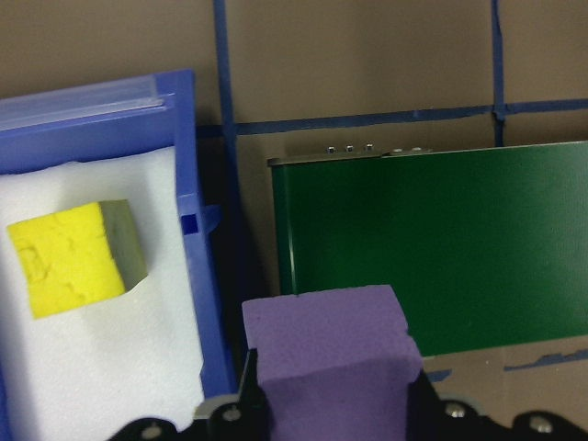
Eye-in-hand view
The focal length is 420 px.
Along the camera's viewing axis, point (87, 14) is 0.350 m out.
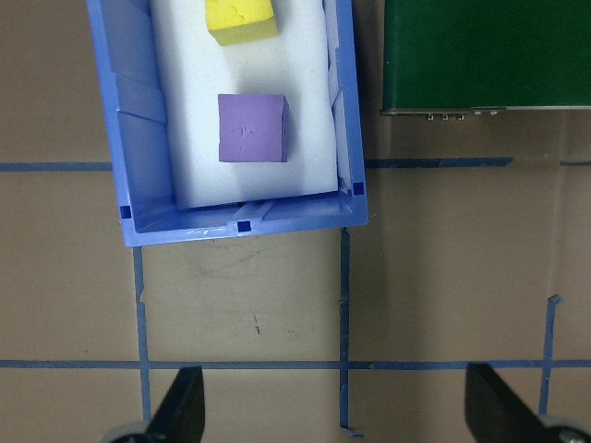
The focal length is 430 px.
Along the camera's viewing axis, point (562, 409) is 0.513 m out.
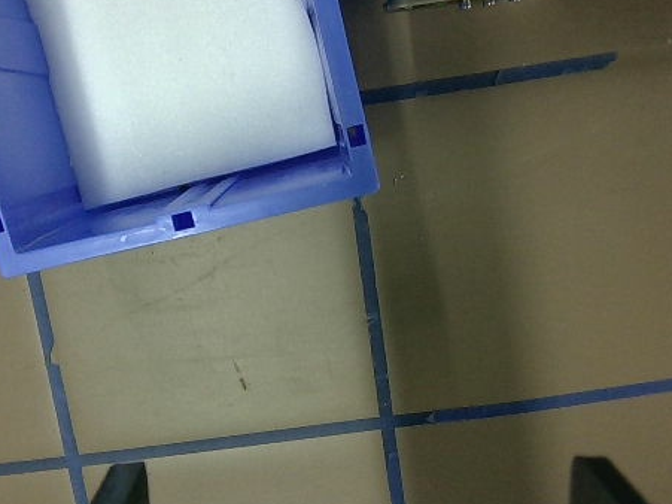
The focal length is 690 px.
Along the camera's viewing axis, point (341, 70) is 0.335 m out.
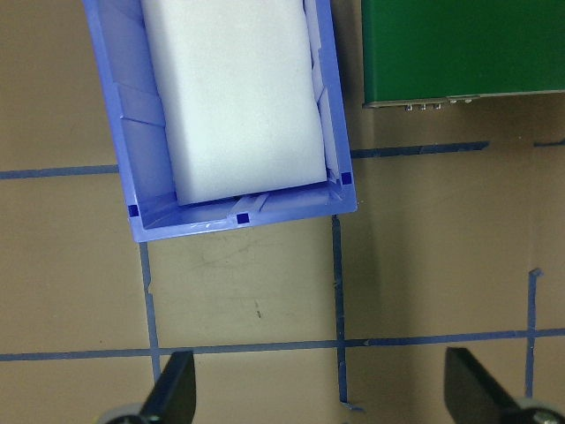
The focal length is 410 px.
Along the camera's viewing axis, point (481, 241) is 0.498 m out.
